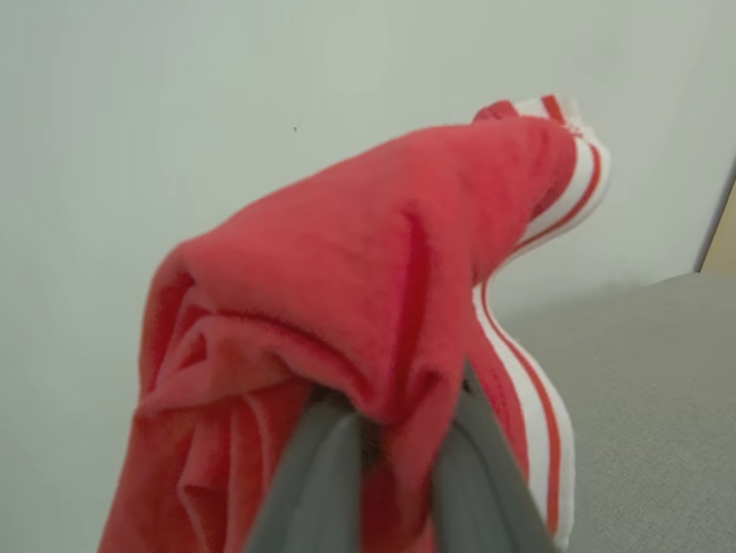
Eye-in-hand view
Tell me how far into the scene the point at (247, 83) sits, measured from the camera. Use a full sentence.
In camera coordinates, the point at (247, 83) has a depth of 564 millimetres.
Tell me how far into the scene the seat at (724, 420) sits, measured from the camera. Use a full sentence.
In camera coordinates, the seat at (724, 420) has a depth of 617 millimetres.
Tell me how far into the scene the point at (185, 186) sits, measured from the camera. Use a full sentence.
In camera coordinates, the point at (185, 186) has a depth of 564 millimetres.
Tell me how far into the scene the point at (89, 119) sits, measured from the camera. Use a full sentence.
In camera coordinates, the point at (89, 119) has a depth of 486 millimetres.
Tell me how far into the scene the point at (307, 57) sits, measured from the camera. Use a full sentence.
In camera coordinates, the point at (307, 57) has a depth of 596 millimetres.
